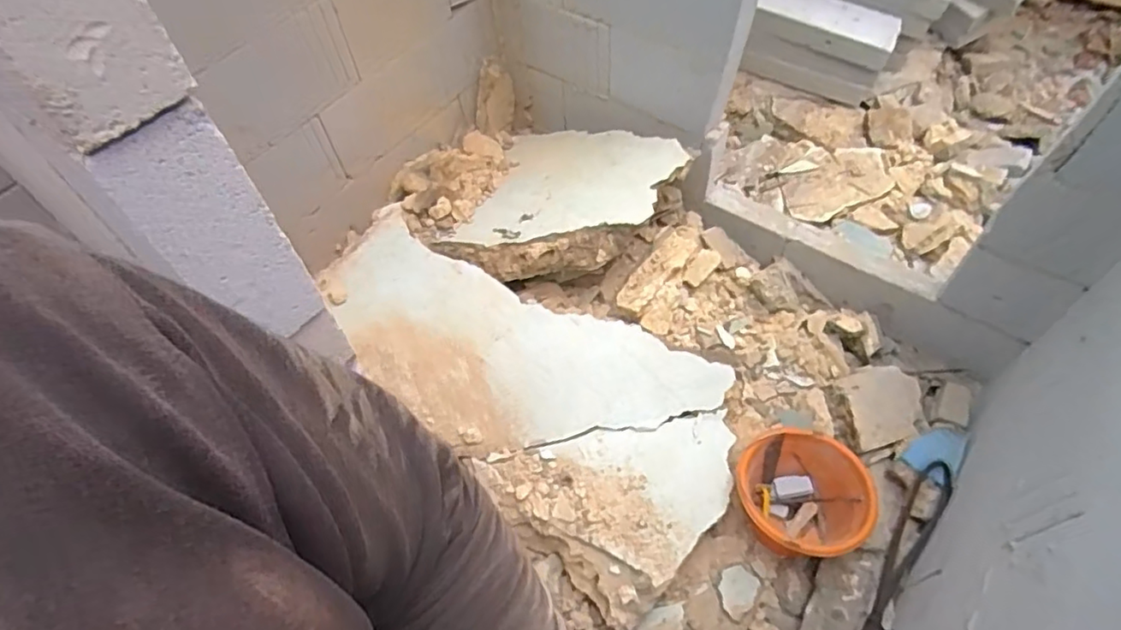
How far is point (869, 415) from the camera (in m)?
1.339
